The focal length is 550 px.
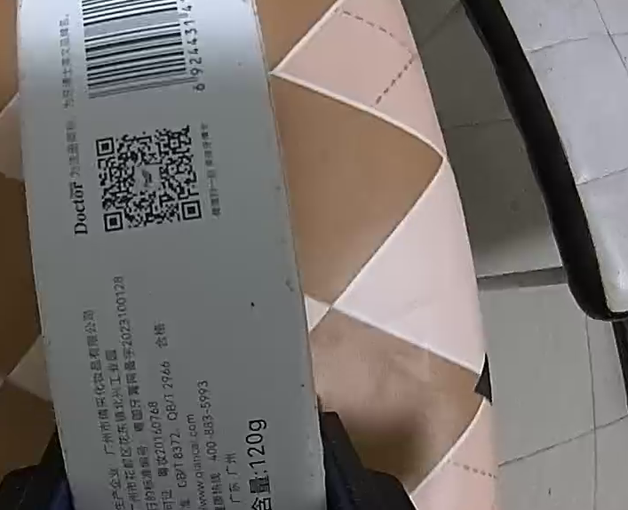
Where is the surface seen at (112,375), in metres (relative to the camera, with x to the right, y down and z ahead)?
(-0.033, 0.020, 0.085)

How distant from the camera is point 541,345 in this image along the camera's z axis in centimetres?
87.4

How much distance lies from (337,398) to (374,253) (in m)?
0.034

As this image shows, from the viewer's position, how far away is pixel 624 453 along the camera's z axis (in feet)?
2.943

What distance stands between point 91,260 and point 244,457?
0.042 metres

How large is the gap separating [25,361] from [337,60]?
0.105m

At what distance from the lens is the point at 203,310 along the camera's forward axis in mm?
88

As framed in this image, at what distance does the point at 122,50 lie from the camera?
0.282 ft

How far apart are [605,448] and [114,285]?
1060 mm

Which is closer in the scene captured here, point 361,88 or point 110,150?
point 110,150

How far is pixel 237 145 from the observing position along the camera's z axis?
0.090 meters

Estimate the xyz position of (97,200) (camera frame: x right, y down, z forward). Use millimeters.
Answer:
(-36, -9, 86)

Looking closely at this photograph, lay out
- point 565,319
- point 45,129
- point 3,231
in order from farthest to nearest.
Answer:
point 565,319 > point 3,231 > point 45,129

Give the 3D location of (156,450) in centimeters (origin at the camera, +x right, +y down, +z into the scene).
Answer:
(-2.6, 3.3, 8.5)

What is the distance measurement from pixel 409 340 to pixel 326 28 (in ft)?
0.258

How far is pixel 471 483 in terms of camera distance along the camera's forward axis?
0.420 feet

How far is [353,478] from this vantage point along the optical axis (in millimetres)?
92

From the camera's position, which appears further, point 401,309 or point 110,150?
point 401,309

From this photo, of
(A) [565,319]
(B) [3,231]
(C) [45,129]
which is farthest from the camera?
(A) [565,319]

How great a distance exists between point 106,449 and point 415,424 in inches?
2.92

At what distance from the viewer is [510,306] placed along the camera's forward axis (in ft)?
2.844

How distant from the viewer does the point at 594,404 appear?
88.8 cm
